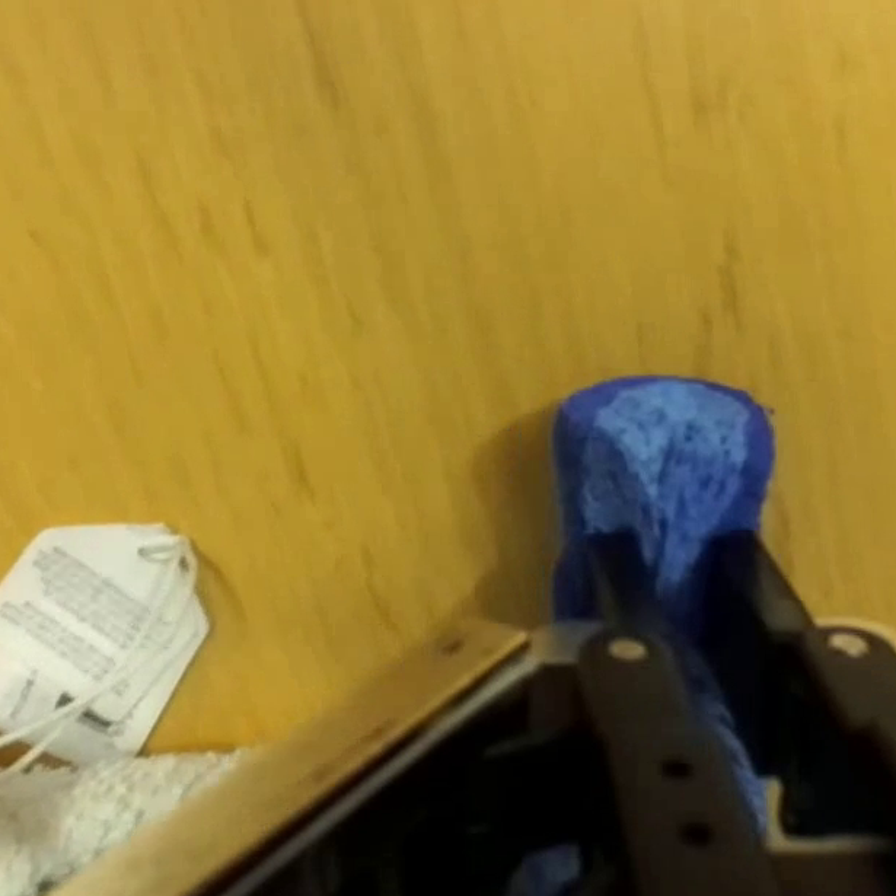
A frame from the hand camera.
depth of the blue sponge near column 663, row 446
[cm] 16.1 cm.
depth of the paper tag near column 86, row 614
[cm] 19.3 cm.
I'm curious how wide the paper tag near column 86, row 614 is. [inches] 1.4 in.
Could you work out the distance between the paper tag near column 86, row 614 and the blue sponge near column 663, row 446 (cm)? 10.8 cm.
